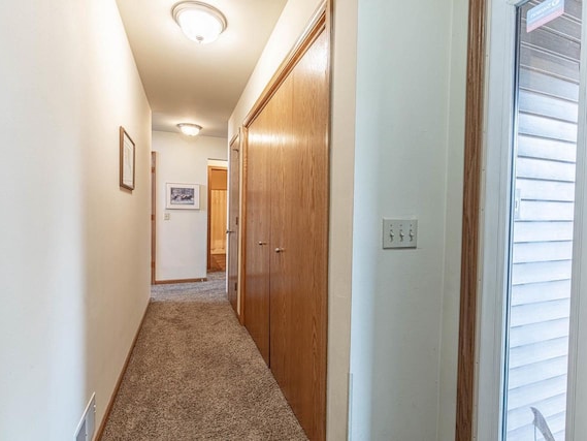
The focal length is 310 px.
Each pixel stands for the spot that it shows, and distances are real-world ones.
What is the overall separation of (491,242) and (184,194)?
4.66 meters

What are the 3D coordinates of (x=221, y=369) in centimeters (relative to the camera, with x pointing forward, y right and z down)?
(232, -54, 110)

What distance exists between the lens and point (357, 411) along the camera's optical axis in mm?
1132

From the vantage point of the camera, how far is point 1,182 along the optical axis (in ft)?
2.63

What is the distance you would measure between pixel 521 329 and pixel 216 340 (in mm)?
2441

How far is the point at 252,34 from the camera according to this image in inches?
86.7

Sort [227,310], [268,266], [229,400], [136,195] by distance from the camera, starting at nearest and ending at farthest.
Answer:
1. [229,400]
2. [268,266]
3. [136,195]
4. [227,310]

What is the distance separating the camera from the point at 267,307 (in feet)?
7.69

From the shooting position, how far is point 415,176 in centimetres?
117

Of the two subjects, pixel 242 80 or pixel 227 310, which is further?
pixel 227 310

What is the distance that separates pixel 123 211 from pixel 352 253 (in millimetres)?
1823

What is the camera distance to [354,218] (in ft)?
3.62

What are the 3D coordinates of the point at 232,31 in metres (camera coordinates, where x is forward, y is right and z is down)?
(2.17, -0.42, -1.31)

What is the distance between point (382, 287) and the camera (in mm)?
1139

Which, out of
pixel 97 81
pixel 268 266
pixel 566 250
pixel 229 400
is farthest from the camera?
pixel 268 266

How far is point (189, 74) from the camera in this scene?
9.39ft

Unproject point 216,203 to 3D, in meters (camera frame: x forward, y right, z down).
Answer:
(8.18, -2.02, -0.43)

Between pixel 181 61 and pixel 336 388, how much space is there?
8.74ft

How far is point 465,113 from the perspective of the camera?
1141 mm

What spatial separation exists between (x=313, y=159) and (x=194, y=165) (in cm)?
406

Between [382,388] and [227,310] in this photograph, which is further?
[227,310]

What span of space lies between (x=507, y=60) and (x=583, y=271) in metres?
0.71

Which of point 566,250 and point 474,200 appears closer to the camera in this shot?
point 566,250
